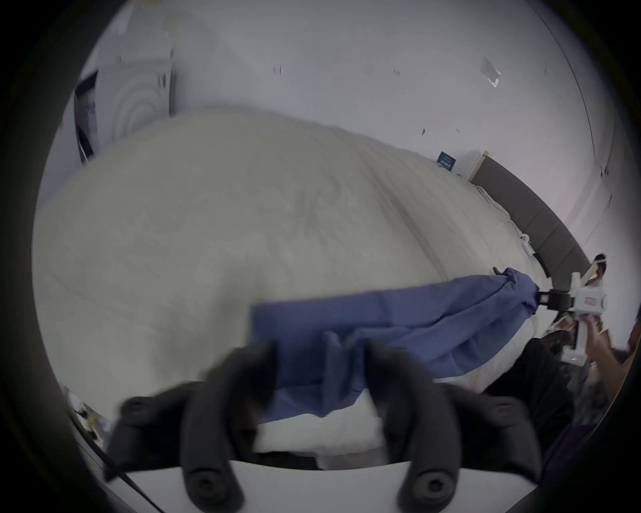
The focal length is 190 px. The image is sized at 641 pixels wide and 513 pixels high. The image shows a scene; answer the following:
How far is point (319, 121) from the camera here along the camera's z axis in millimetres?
932

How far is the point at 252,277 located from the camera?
0.176m

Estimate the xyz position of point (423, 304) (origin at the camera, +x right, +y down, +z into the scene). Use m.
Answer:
(0.114, 0.052, 0.187)

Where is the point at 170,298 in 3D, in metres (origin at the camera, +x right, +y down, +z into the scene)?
(-0.138, 0.038, 0.135)

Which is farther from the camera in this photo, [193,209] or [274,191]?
[274,191]

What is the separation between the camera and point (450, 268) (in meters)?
0.281

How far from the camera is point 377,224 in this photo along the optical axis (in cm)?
29.3

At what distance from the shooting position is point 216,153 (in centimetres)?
31.9

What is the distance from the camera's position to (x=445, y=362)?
0.158 metres

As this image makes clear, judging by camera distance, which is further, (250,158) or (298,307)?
(250,158)

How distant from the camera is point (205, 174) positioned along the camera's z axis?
0.261 meters

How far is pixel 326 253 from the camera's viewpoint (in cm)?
22.1

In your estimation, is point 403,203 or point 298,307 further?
point 403,203

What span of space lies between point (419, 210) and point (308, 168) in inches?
10.22

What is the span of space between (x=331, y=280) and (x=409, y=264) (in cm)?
12.9

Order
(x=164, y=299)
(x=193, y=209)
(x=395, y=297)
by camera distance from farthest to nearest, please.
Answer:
(x=193, y=209)
(x=395, y=297)
(x=164, y=299)

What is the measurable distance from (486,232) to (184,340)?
80.8cm

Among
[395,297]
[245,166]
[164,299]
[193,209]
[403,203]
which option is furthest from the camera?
[403,203]

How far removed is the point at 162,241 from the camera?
0.166 meters

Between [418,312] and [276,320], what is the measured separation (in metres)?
0.143

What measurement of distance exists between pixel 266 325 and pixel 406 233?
26.7 centimetres

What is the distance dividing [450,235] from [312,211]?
1.047 feet

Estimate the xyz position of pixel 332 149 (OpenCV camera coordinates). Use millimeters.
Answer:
(34, -316, 496)
